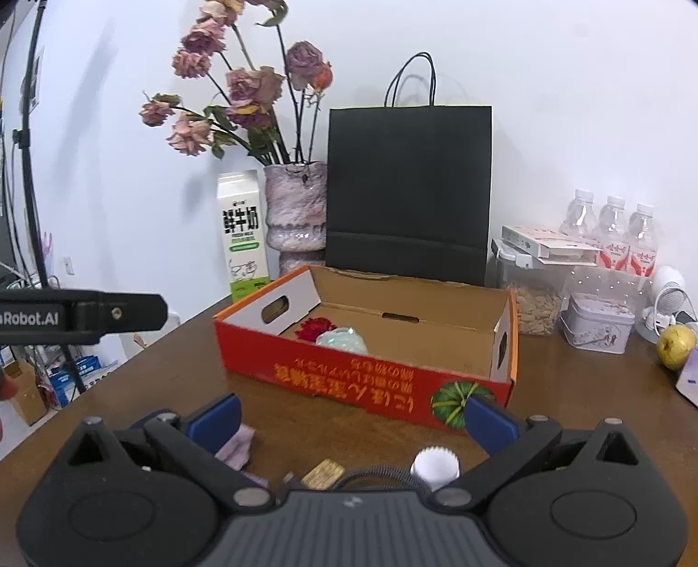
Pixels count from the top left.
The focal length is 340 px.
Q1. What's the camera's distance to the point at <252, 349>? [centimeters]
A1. about 35.9 cm

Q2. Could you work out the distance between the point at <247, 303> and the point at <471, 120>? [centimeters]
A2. about 37.9 cm

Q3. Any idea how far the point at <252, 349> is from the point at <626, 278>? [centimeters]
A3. about 57.0 cm

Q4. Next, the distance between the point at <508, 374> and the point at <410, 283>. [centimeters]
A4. about 24.8 cm

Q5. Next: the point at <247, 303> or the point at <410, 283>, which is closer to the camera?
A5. the point at <247, 303>

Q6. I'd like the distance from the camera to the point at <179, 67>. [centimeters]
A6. about 44.1 cm

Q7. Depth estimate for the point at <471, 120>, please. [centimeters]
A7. about 39.9 cm

